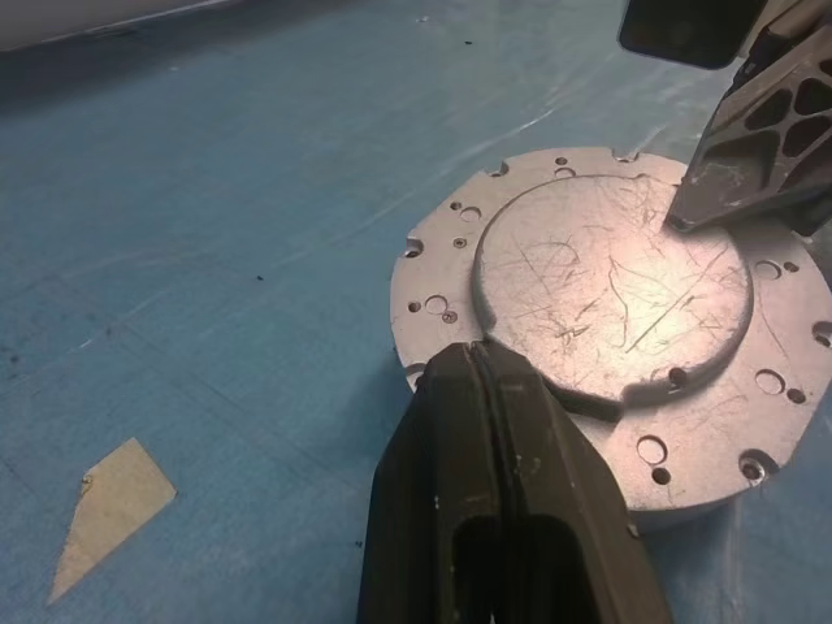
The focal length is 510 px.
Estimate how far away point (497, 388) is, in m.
0.078
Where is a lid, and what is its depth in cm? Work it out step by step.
Location: (611, 278)
Opposite edges: (432, 211), (807, 422)
Size in pixels = sqrt((807 - 432)^2 + (422 - 211)^2) = 430 px
True size ≈ 9.2 cm
Depth = focal length * true size / size in pixels = 510 * 9.2 / 430 = 10.9 cm
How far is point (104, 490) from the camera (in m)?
0.124
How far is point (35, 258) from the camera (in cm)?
19.5
